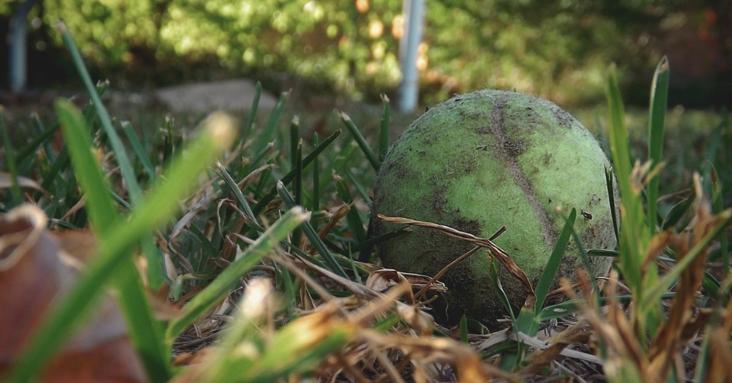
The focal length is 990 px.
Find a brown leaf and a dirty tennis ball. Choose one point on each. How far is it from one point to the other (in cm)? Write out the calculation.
Brown leaf: at (476, 241), depth ≈ 26.5 cm
Dirty tennis ball: at (491, 193), depth ≈ 27.9 cm
Offset across the image ≈ 1.4 cm
Depth offset = 27.9 − 26.5 = 1.4 cm
Straight-line distance = √(offset across the image² + depth offset²) = √(1.4² + 1.4²) = 2.0 cm
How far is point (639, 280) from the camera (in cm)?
21.6
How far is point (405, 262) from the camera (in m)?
0.290
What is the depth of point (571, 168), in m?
0.283
